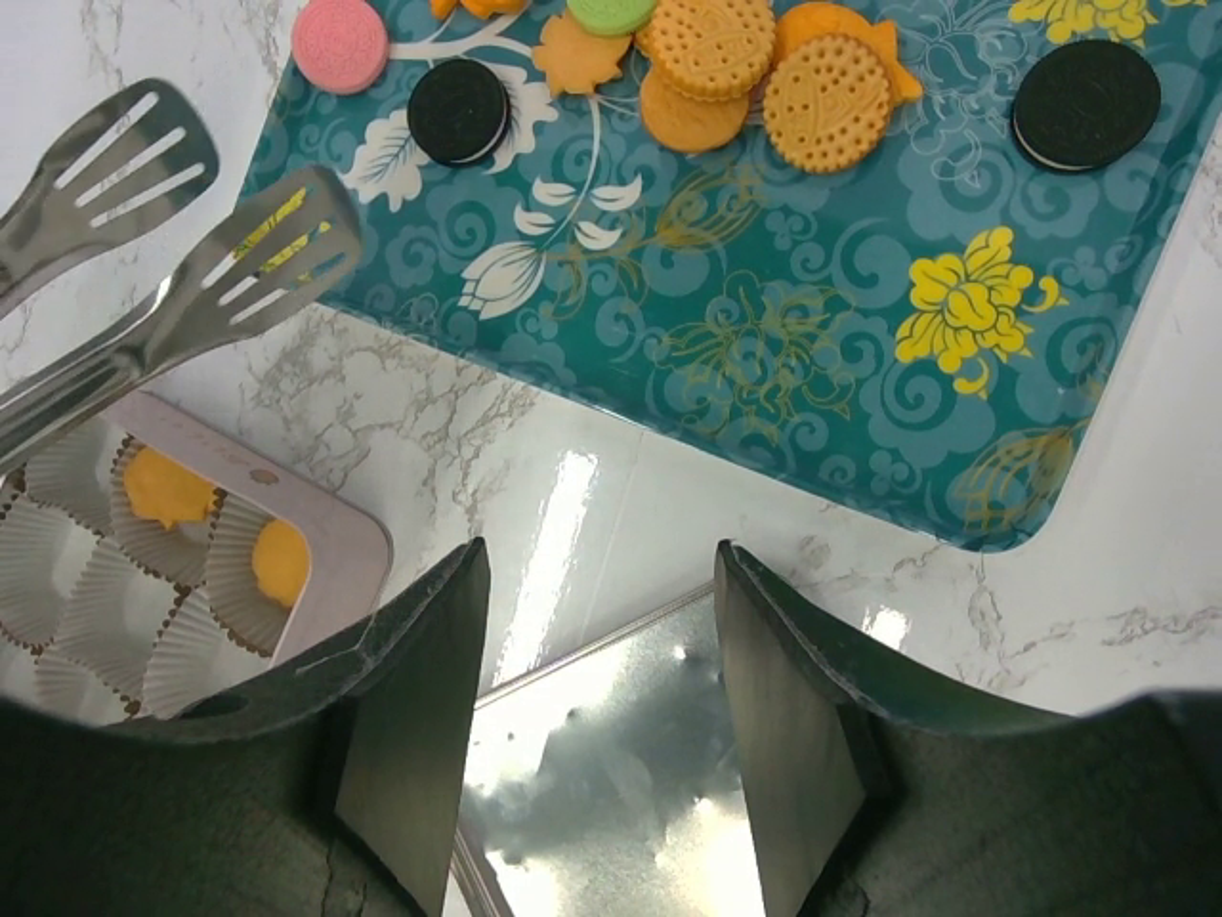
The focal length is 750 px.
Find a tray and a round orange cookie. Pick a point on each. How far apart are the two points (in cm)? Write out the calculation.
Tray: at (732, 300), depth ≈ 30.5 cm
Round orange cookie: at (829, 90), depth ≈ 27.7 cm
Gap across the image ≈ 8.0 cm
Depth gap = 30.5 - 27.7 = 2.8 cm
Distance = √(gap across the image² + depth gap²) = √(8.0² + 2.8²) = 8.5 cm
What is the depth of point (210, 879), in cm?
5.4
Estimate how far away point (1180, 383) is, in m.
0.27
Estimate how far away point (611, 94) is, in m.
0.32
